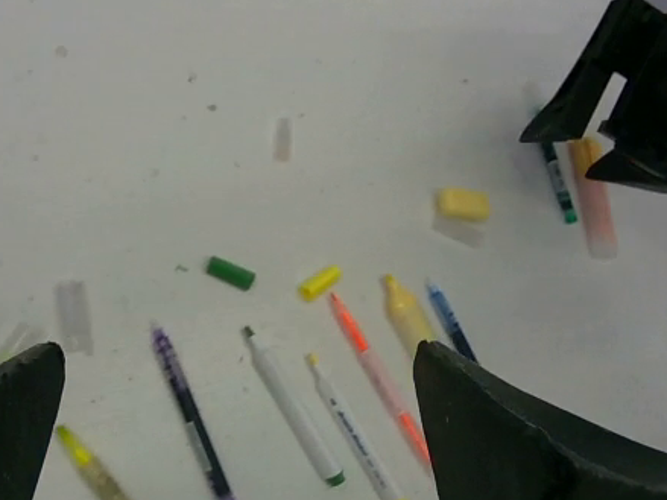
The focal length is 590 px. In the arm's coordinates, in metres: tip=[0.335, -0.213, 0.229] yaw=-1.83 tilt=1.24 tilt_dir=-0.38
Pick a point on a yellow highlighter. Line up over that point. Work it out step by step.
Yellow highlighter: pixel (407, 316)
Where the gripper would land: (136, 431)
Offset right in the image ~ 0.181 m
Offset up in the image ~ 0.083 m
Image right, in the arm's axes = (cos(yaw), sin(yaw)) = (cos(-1.83), sin(-1.83)) = (-0.256, -0.967)
Image up, in the arm's axes = (-sin(yaw), cos(yaw)) = (0.967, -0.256)
Move = offset right * image right + offset up * image up = 0.181 * (-0.256, -0.967) + 0.083 * (0.967, -0.256) = (0.034, -0.196) m
Goal = tip + move = (0.335, -0.213) + (0.034, -0.196) = (0.369, -0.409) m
Distance to move = sqrt(0.034**2 + (-0.196)**2) = 0.199 m
Already lined up (within 0.02 m)? 0.199 >= 0.02, so no
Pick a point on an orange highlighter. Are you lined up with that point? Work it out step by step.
Orange highlighter: pixel (369, 359)
Where the gripper would land: (136, 431)
Offset right in the image ~ 0.150 m
Offset up in the image ~ 0.051 m
Image right, in the arm's axes = (cos(yaw), sin(yaw)) = (cos(-1.83), sin(-1.83)) = (-0.256, -0.967)
Image up, in the arm's axes = (-sin(yaw), cos(yaw)) = (0.967, -0.256)
Move = offset right * image right + offset up * image up = 0.150 * (-0.256, -0.967) + 0.051 * (0.967, -0.256) = (0.011, -0.158) m
Goal = tip + move = (0.335, -0.213) + (0.011, -0.158) = (0.346, -0.371) m
Distance to move = sqrt(0.011**2 + (-0.158)**2) = 0.158 m
Lined up (within 0.02 m)? 0.158 >= 0.02, so no
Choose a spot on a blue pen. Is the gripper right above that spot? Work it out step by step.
Blue pen: pixel (438, 298)
Where the gripper would land: (136, 431)
Offset right in the image ~ 0.211 m
Offset up in the image ~ 0.101 m
Image right, in the arm's axes = (cos(yaw), sin(yaw)) = (cos(-1.83), sin(-1.83)) = (-0.256, -0.967)
Image up, in the arm's axes = (-sin(yaw), cos(yaw)) = (0.967, -0.256)
Move = offset right * image right + offset up * image up = 0.211 * (-0.256, -0.967) + 0.101 * (0.967, -0.256) = (0.044, -0.230) m
Goal = tip + move = (0.335, -0.213) + (0.044, -0.230) = (0.379, -0.443) m
Distance to move = sqrt(0.044**2 + (-0.230)**2) = 0.234 m
Lined up (within 0.02 m)? 0.234 >= 0.02, so no
